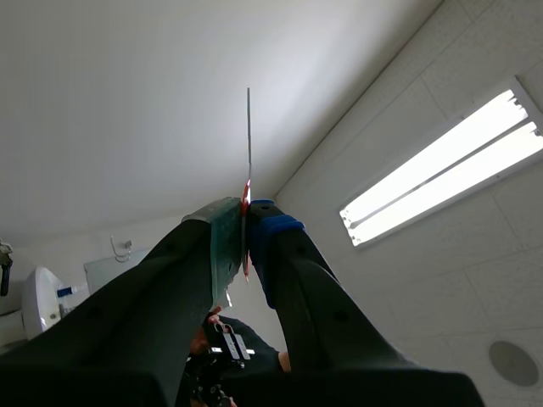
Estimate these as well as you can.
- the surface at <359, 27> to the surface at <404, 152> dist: 0.65 m
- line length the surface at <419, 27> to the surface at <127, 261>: 2.31 m
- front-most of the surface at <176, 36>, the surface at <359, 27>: The surface at <176, 36>
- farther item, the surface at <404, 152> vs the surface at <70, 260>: The surface at <70, 260>
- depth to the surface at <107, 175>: 1.77 m
